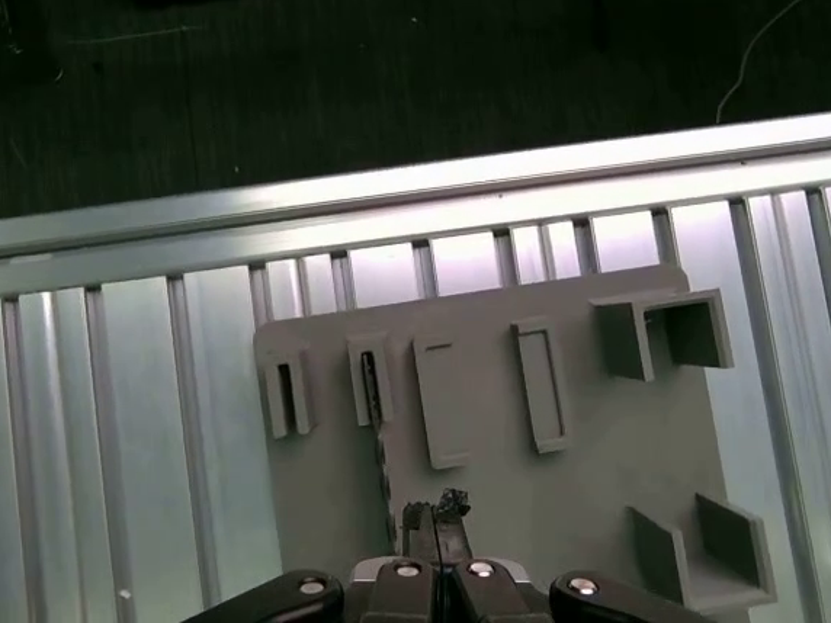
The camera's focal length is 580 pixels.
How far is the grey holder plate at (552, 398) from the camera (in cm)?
27.0
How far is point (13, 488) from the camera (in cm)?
26.6
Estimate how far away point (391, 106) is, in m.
1.089
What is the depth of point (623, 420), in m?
0.267
